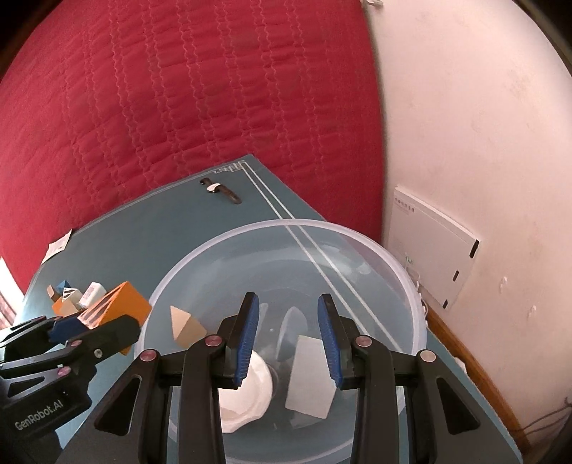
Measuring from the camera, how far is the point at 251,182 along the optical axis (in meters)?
0.428

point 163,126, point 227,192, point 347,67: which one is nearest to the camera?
point 227,192

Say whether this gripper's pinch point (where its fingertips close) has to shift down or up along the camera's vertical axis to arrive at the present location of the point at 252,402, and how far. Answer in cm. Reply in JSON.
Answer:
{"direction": "down", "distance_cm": 6.2}

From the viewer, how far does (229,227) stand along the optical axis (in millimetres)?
311

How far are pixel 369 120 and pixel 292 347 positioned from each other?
752mm

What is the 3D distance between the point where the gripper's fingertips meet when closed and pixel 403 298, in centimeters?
9.0

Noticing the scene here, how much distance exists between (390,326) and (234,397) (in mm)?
128

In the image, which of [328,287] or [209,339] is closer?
[209,339]

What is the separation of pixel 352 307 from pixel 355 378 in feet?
0.400

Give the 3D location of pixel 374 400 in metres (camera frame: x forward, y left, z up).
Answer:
(0.048, -0.025, -0.046)

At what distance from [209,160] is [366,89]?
0.560 m

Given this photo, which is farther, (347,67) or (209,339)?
(347,67)

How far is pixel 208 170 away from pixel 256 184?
22.2cm

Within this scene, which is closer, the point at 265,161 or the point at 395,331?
the point at 395,331

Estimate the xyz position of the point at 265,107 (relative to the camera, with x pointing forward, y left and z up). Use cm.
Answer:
(52.7, 6.0, 37.2)

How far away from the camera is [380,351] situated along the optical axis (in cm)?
6.9

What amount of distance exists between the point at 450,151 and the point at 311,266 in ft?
1.939

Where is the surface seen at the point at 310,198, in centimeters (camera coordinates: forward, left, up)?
(72.2, -7.8, 14.3)

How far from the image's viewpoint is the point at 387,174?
794 mm

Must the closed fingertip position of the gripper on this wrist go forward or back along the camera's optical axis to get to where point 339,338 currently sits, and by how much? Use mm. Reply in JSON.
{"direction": "back", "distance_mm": 49}

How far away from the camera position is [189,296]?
202 millimetres

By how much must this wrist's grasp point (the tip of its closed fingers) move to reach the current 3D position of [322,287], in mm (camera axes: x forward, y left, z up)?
(75, -32, -6)

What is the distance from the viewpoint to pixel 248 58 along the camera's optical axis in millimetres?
430

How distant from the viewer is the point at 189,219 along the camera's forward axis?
1.166 ft

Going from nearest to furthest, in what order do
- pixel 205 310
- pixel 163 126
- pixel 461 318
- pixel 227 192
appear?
pixel 205 310
pixel 227 192
pixel 163 126
pixel 461 318

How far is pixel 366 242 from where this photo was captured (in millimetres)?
193

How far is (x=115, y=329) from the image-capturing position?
0.091m
